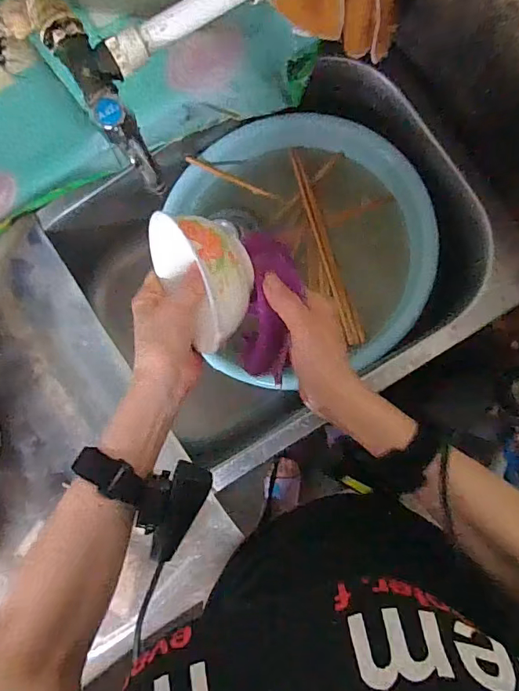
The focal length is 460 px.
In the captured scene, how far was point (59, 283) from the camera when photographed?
54.3cm

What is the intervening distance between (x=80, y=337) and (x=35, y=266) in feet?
0.325

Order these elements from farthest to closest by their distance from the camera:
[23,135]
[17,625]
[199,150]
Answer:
[199,150], [23,135], [17,625]

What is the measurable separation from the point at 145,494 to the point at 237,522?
0.193 m

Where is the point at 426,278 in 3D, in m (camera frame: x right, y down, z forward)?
(0.198, -0.080, 0.548)

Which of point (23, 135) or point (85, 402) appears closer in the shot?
point (23, 135)

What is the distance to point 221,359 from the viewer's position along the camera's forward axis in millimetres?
571

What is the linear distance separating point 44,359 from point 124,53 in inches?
13.43

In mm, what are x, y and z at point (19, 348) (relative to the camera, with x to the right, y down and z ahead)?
(-283, 3, 543)

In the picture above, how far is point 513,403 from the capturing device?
603 mm

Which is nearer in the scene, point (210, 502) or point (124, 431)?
point (124, 431)

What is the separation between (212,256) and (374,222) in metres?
0.354

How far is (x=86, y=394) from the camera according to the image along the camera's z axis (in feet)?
1.746

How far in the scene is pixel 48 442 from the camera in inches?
20.86

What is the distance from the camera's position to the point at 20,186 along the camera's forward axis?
0.520 meters

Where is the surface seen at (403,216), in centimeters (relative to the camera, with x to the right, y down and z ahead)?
(18.1, -16.2, 58.0)

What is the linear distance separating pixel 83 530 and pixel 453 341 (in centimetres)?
40.6

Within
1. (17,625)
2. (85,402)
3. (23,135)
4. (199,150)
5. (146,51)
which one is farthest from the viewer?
(199,150)

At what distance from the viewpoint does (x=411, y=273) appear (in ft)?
1.847

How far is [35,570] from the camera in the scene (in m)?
0.314

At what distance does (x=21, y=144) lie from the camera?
0.468 meters

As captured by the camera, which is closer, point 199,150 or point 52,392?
point 52,392

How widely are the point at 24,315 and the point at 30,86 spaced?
0.247 m
